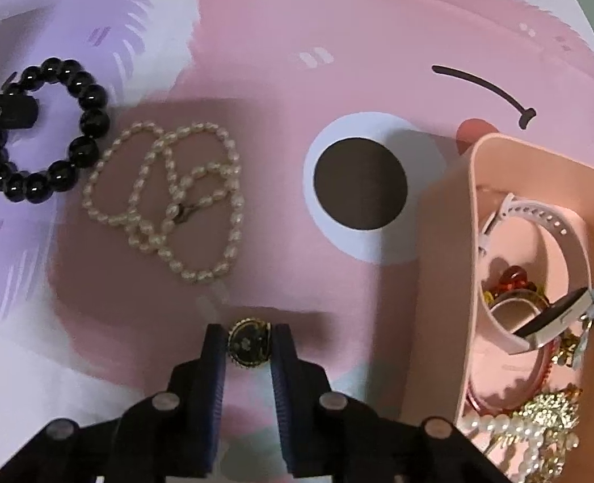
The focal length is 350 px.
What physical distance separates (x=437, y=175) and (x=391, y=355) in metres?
0.08

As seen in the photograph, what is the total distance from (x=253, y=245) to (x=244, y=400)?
63 millimetres

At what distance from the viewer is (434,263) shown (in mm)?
124

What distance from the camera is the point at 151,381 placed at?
0.413 feet

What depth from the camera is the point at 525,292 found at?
0.13 metres

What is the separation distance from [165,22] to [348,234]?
6.07 inches

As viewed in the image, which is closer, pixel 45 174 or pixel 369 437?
pixel 369 437

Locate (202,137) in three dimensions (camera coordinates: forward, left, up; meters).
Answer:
(0.146, 0.041, 0.047)

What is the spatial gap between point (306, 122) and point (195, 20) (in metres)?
0.09

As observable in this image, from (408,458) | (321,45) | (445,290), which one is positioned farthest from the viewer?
(321,45)

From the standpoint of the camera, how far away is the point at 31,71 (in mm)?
139

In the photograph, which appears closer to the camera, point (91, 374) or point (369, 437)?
point (369, 437)

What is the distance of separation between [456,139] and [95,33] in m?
0.21

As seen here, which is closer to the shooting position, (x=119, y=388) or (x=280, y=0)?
(x=119, y=388)

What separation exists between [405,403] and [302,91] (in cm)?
14.4

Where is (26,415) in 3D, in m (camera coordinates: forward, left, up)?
(0.117, 0.131, -0.089)

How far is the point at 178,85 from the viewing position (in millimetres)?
151

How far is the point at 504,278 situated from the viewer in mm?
132

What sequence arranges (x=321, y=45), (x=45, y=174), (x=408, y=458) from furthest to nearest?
(x=321, y=45)
(x=45, y=174)
(x=408, y=458)

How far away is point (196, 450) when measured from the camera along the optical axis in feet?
0.21

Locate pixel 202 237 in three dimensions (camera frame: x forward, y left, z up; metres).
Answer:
(0.137, 0.038, 0.002)

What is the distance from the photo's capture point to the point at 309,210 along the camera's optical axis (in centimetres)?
14.2

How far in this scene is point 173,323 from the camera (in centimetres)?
13.1
